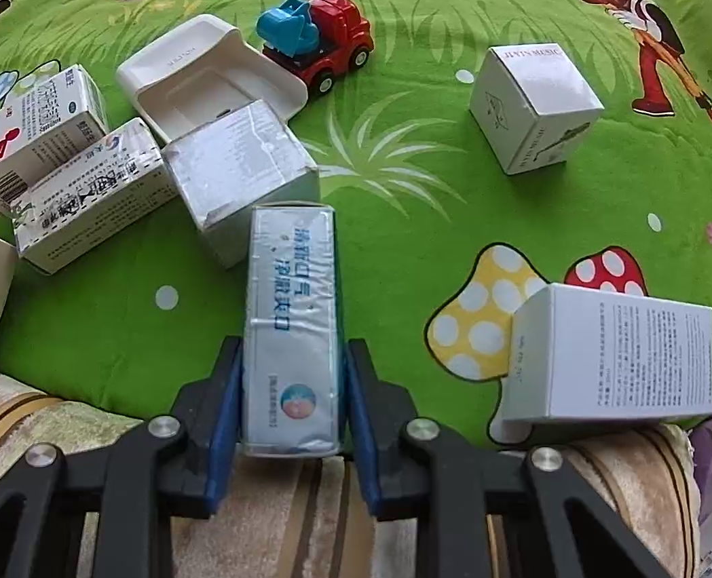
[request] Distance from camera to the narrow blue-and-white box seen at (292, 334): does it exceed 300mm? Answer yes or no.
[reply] No.
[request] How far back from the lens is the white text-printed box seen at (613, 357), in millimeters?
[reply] 114
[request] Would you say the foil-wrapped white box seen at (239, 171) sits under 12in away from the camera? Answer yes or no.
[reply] Yes.
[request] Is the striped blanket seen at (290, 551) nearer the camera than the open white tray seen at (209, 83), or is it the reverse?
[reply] striped blanket
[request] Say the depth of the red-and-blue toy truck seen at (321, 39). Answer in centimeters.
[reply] 16.9
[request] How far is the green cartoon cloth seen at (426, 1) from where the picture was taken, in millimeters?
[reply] 211
